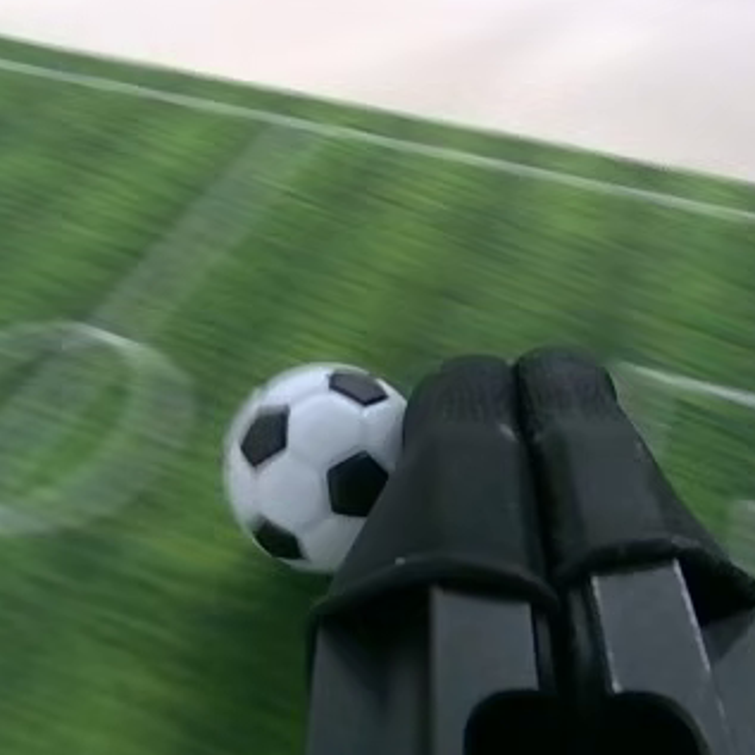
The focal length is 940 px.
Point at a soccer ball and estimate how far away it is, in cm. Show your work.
Pixel: (313, 441)
Edge pixels: (258, 544), (356, 366)
Span in pixels = √((356 - 258)² + (544 - 366)²) = 203 px
True span ≈ 2.2 cm
Distance from the camera = focal length · true span / span in pixels = 940 · 2.2 / 203 = 10.2 cm
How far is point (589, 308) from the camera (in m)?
0.153
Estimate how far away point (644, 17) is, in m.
0.250
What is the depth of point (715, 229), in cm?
16.8
